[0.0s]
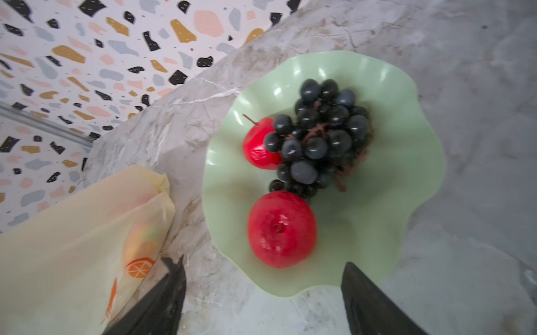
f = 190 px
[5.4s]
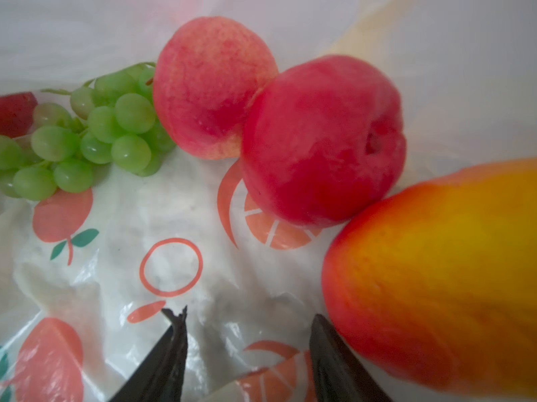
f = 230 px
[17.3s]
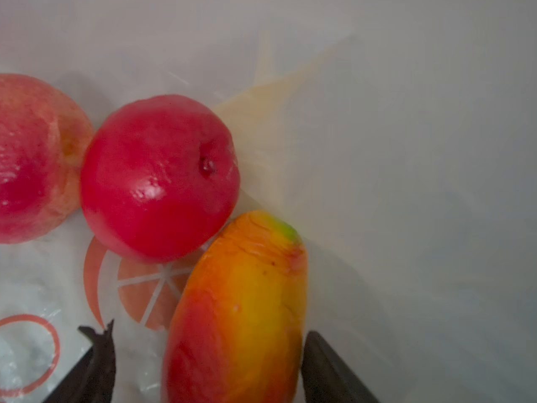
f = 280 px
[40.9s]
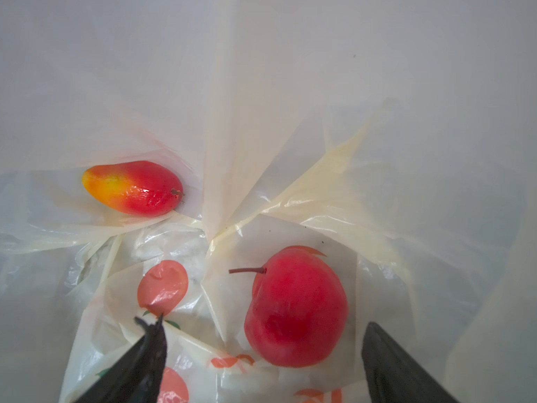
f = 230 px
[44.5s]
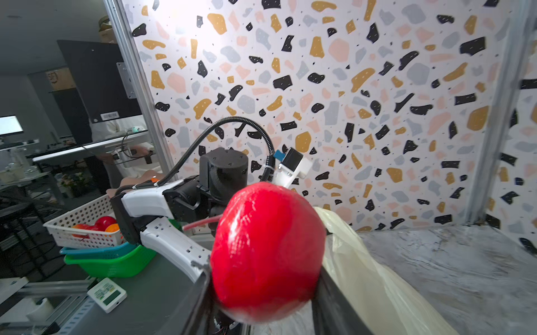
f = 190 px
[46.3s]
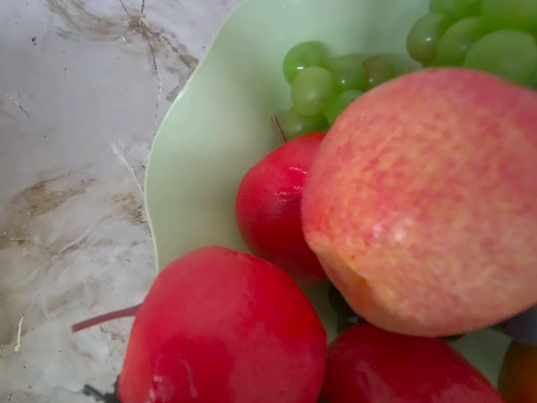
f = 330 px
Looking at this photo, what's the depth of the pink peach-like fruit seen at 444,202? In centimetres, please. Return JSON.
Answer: {"answer_cm": 7.3}
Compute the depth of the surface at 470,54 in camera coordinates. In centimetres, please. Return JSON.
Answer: {"answer_cm": 12.7}
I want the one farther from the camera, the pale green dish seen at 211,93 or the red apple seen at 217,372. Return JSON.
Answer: {"answer": "pale green dish"}
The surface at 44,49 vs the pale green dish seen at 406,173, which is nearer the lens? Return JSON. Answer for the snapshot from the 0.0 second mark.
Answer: {"answer": "pale green dish seen at 406,173"}
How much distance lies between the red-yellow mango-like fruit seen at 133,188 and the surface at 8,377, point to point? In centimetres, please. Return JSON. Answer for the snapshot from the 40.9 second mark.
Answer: {"answer_cm": 16.8}
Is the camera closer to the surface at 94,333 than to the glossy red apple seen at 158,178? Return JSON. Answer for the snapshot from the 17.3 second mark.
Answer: {"answer": false}
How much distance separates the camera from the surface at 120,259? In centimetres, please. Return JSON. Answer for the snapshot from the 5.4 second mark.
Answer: {"answer_cm": 11.8}
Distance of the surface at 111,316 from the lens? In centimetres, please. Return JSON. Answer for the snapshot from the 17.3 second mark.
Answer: {"answer_cm": 11.7}
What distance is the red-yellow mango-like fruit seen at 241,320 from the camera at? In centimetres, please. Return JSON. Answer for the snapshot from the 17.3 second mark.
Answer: {"answer_cm": 8.8}
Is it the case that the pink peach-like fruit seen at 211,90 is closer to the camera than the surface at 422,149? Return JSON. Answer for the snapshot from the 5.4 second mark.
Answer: {"answer": true}
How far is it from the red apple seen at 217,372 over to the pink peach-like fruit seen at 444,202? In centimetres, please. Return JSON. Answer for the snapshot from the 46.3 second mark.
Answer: {"answer_cm": 5.7}
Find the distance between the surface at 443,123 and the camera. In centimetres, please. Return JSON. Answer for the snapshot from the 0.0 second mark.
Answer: {"answer_cm": 17.9}
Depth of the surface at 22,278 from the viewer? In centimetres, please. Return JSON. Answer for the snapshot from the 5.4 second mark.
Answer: {"answer_cm": 11.8}
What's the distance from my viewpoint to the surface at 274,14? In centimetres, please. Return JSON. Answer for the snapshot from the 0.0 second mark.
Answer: {"answer_cm": 38.3}
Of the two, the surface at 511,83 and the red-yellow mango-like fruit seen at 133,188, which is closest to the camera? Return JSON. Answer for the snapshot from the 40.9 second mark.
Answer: {"answer": "red-yellow mango-like fruit seen at 133,188"}
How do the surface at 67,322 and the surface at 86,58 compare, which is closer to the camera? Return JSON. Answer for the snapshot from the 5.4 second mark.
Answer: {"answer": "surface at 67,322"}
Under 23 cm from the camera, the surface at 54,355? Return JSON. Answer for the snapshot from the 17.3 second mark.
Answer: {"answer": true}
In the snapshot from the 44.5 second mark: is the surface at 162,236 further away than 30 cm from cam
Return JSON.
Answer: {"answer": true}
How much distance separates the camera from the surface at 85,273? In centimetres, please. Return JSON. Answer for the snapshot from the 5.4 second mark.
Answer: {"answer_cm": 11.6}
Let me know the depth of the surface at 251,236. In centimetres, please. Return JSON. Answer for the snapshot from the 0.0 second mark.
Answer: {"answer_cm": 15.4}
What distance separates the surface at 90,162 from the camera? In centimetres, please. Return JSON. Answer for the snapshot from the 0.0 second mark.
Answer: {"answer_cm": 65.7}
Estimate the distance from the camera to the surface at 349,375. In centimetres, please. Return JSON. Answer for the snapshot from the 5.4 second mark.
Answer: {"answer_cm": 6.7}
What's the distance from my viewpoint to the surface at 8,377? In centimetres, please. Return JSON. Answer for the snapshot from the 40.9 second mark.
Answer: {"answer_cm": 17.8}
